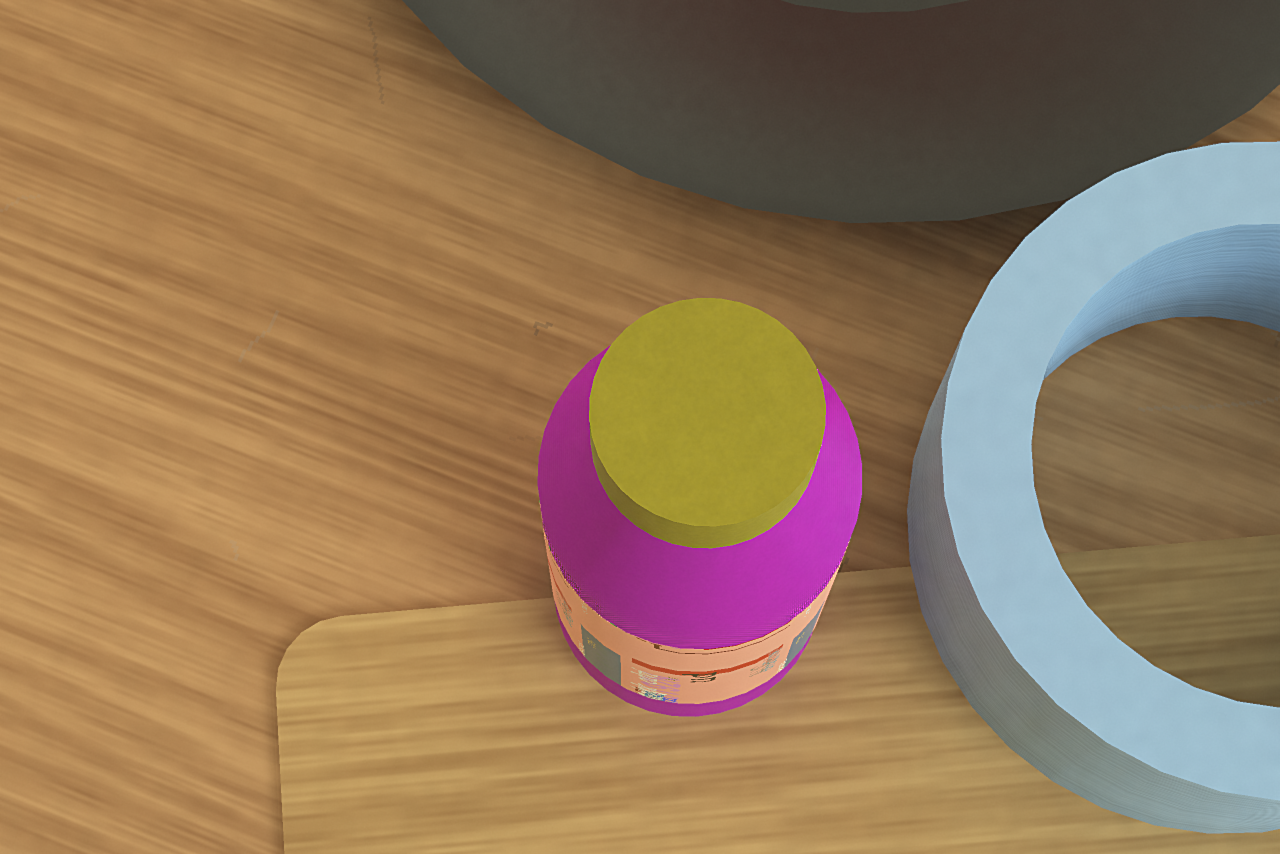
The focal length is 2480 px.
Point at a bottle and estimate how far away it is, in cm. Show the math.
Pixel: (696, 506)
Endpoints: (543, 530), (861, 482)
Size in pixels = √((861 - 543)² + (530 - 482)²) = 322 px
True size ≈ 4.4 cm
Distance = focal length · true size / size in pixels = 2480 · 4.4 / 322 = 33.9 cm
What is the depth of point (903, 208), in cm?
42.1
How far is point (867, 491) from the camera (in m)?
0.43
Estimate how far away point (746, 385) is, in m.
0.32
